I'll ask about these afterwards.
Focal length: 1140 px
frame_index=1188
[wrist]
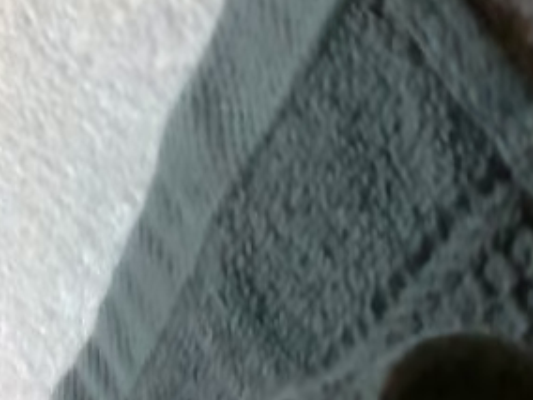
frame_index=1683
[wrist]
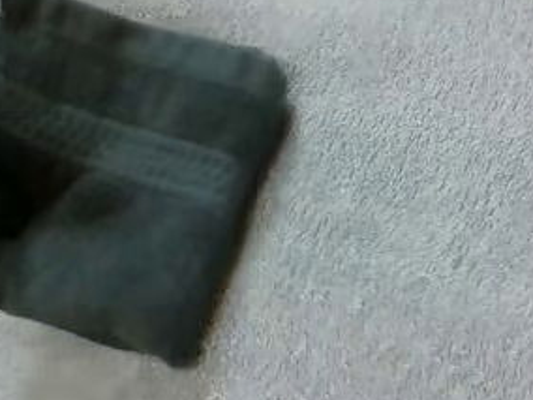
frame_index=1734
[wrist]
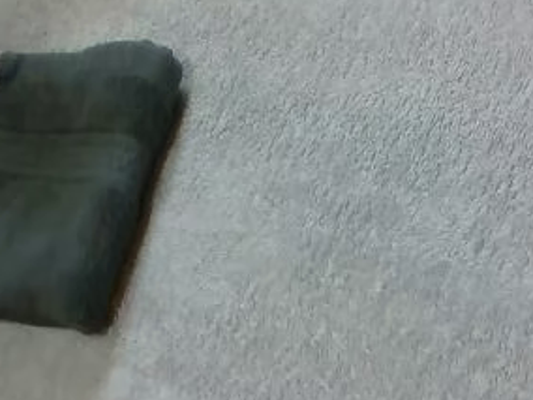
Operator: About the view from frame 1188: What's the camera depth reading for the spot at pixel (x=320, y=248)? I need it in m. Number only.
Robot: 0.18
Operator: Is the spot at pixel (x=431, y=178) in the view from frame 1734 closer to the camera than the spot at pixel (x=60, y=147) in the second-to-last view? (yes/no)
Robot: yes
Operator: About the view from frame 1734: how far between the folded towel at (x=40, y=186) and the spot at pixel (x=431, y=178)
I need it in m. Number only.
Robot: 0.21
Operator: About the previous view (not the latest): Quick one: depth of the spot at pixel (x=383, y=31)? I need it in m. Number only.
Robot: 0.53
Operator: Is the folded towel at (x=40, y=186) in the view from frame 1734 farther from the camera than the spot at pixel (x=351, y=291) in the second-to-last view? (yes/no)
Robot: yes
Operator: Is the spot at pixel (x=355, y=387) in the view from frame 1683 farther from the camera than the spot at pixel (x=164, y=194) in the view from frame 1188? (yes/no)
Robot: yes
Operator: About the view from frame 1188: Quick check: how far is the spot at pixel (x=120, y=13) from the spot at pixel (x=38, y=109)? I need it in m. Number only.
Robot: 0.04
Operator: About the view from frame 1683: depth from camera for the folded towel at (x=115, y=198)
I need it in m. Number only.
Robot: 0.53
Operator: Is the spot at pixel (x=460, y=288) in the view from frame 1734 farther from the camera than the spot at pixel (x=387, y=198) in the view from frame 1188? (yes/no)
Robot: yes
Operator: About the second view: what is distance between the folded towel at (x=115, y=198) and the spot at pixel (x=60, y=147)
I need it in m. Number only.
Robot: 0.04
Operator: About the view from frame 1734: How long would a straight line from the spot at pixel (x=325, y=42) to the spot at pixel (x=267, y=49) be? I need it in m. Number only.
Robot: 0.03
